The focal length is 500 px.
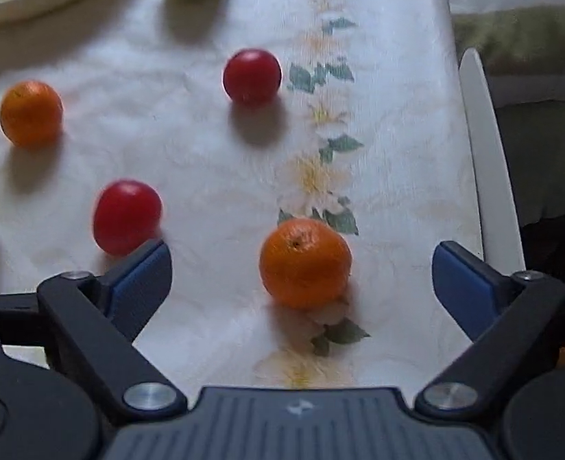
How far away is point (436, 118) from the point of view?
23.8cm

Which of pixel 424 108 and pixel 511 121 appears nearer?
pixel 424 108

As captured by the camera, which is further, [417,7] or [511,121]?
[511,121]

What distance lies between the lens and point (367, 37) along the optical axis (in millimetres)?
282

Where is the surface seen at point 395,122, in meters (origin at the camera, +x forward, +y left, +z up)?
(0.244, -0.056, 0.052)

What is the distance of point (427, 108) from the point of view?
0.244 m

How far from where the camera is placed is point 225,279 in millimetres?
213

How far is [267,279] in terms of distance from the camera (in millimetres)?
195

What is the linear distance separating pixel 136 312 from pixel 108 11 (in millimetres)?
271

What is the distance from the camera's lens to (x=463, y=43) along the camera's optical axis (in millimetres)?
469

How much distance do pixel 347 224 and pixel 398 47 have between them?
0.118 m

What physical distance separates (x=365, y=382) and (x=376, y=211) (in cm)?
7.7

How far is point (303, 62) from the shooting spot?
0.276 metres

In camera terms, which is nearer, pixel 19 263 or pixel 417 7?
pixel 19 263

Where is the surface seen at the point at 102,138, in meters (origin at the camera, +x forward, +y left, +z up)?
(0.254, 0.095, 0.045)

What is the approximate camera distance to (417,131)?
0.238 metres

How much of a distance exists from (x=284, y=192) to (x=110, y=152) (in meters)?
0.092

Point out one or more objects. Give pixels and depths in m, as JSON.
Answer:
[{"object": "small orange", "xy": [305, 262], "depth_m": 0.186}]
